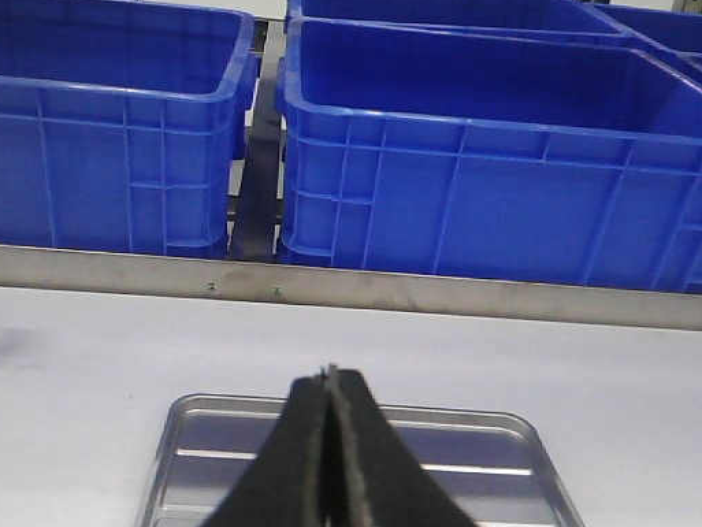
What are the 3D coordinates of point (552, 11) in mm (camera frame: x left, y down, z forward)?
(-321, -403, 1089)

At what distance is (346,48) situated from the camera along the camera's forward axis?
80.4cm

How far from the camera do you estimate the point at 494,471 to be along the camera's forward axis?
1.405 feet

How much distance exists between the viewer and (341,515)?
0.303 ft

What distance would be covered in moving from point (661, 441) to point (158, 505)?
0.338 metres

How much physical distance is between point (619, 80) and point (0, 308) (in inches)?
28.35

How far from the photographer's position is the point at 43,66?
77.9 cm

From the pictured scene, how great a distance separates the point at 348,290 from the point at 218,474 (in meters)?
0.246

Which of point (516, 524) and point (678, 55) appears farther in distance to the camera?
point (678, 55)

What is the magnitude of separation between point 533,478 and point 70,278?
0.405m

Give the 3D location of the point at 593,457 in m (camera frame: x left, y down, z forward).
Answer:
(-0.158, 0.127, 0.458)

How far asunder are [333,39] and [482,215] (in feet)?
1.101

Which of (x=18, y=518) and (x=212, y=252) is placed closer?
(x=18, y=518)

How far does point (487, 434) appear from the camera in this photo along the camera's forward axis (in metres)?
0.461

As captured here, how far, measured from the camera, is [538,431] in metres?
0.476

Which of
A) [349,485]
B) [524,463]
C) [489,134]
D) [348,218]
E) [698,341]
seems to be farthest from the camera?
[698,341]

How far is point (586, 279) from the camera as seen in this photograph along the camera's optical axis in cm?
62.8

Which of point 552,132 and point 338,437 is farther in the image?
point 552,132

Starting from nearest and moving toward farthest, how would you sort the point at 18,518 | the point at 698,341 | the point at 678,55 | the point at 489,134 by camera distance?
the point at 18,518, the point at 489,134, the point at 698,341, the point at 678,55

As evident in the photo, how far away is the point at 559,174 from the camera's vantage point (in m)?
0.569

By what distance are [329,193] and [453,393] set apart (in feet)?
0.628

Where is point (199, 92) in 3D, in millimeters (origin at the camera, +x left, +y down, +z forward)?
(186, -210, 812)

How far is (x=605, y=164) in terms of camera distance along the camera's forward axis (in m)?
0.564
